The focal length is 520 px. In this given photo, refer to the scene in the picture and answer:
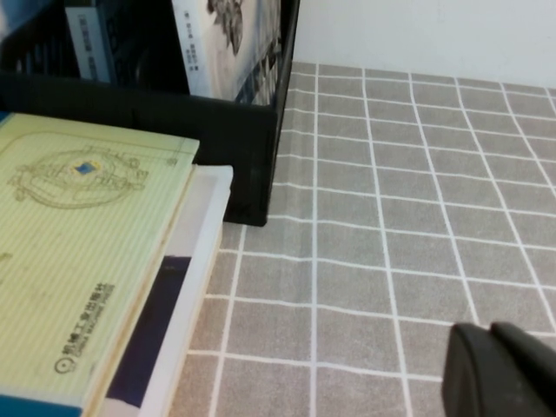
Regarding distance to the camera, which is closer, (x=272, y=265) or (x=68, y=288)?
(x=68, y=288)

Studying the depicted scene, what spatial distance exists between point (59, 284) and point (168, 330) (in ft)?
0.162

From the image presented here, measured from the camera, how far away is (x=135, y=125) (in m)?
0.316

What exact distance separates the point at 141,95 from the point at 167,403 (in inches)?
6.89

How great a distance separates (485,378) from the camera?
9.0cm

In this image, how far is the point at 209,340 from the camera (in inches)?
11.12

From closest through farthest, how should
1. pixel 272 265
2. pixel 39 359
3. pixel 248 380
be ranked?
1. pixel 39 359
2. pixel 248 380
3. pixel 272 265

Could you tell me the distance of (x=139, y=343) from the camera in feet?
0.730

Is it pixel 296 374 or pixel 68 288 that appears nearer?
pixel 68 288

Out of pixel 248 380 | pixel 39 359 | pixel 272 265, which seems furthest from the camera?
pixel 272 265

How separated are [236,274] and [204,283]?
0.056 metres

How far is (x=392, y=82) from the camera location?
1.821 feet

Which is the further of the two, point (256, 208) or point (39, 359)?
point (256, 208)

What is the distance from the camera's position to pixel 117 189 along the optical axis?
26.9cm

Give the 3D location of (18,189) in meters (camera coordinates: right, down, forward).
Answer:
(-0.124, -0.013, 0.259)

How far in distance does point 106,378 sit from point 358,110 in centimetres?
37.3

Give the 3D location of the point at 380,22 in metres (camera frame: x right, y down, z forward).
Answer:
(0.113, -0.201, 0.546)

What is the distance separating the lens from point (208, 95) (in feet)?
1.070

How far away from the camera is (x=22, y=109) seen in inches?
12.47

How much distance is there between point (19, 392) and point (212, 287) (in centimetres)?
14.1

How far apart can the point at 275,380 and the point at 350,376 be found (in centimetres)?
4.0

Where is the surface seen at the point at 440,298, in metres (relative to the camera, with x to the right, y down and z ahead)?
(0.106, 0.051, 0.327)

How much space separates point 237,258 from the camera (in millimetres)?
331
